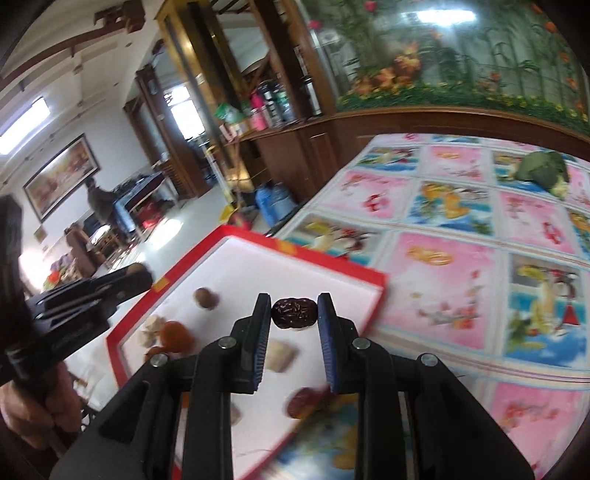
depth of the surface at (186, 376): 65 mm
farther from lens, the surface at (234, 291) or the surface at (144, 192): The surface at (144, 192)
nearer the camera, the surface at (260, 156) or the surface at (333, 320): The surface at (333, 320)
